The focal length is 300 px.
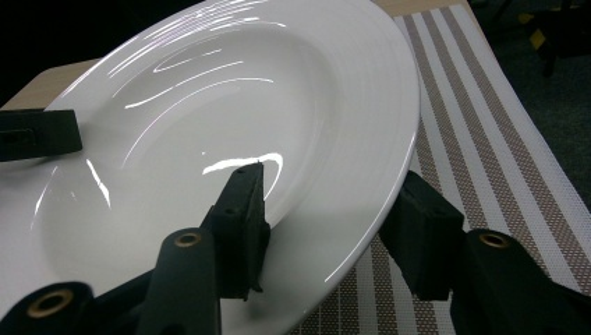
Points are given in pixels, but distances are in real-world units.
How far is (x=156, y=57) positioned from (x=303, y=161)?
132 millimetres

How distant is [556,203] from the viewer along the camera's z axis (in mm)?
208

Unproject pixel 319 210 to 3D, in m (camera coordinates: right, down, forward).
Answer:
(0.007, 0.012, 0.086)

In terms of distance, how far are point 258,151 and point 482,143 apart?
0.205 metres

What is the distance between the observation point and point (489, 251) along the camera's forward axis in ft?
0.208

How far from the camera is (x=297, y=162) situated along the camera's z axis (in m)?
0.128

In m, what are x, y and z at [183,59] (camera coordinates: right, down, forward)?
(-0.070, -0.069, 0.190)

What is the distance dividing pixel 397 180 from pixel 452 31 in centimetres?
37.1

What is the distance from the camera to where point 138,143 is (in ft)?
0.598

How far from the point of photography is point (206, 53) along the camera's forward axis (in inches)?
7.39

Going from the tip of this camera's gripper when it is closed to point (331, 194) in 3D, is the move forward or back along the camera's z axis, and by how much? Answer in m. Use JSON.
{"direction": "back", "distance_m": 0.024}

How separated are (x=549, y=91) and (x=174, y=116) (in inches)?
54.23

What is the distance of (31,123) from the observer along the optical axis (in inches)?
5.59

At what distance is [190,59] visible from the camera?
189 millimetres

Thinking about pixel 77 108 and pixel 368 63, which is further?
pixel 77 108

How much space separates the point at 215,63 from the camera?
0.614ft

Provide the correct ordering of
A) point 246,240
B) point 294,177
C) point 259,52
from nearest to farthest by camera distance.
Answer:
point 246,240
point 294,177
point 259,52

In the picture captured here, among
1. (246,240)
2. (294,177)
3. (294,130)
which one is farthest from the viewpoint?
(294,130)

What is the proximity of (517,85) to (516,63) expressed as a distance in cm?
14.4

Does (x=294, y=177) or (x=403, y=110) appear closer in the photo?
(x=403, y=110)

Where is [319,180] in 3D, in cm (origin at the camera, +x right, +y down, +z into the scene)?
(0.8, 0.4, 9.2)

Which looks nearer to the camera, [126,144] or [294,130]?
[294,130]

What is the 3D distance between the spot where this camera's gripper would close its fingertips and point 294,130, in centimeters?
4.3

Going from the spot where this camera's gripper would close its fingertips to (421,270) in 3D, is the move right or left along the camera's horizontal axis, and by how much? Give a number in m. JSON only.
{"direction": "right", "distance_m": 0.022}

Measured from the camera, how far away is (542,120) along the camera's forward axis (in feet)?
3.362

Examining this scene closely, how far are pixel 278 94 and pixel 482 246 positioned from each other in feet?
0.411

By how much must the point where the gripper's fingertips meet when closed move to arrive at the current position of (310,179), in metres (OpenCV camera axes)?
(-0.004, -0.005, -0.014)
